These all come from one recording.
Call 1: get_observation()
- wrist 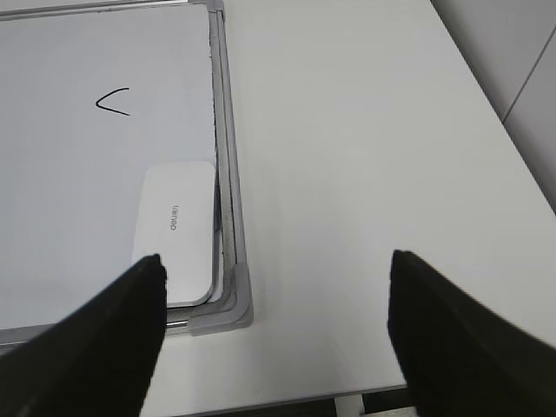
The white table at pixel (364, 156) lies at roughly 44.4 centimeters from the camera.
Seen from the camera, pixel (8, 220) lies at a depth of 39.3 centimeters.
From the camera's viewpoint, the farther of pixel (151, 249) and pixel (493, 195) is pixel (493, 195).
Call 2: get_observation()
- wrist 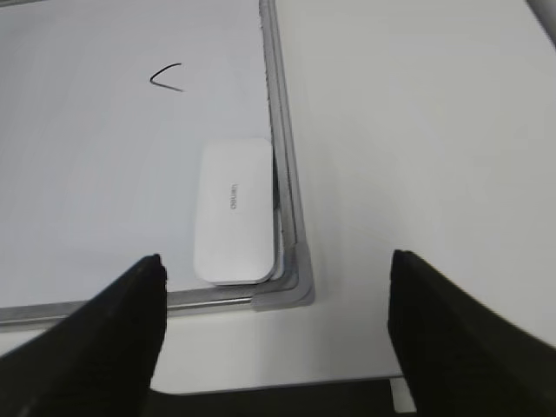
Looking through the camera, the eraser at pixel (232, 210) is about 33.9 centimeters away.
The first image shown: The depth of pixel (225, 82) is 50.7 centimeters.
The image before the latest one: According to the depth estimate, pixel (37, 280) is 35.5 centimeters from the camera.
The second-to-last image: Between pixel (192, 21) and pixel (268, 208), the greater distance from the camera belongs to pixel (192, 21).
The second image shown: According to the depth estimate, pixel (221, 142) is 38.5 centimeters from the camera.
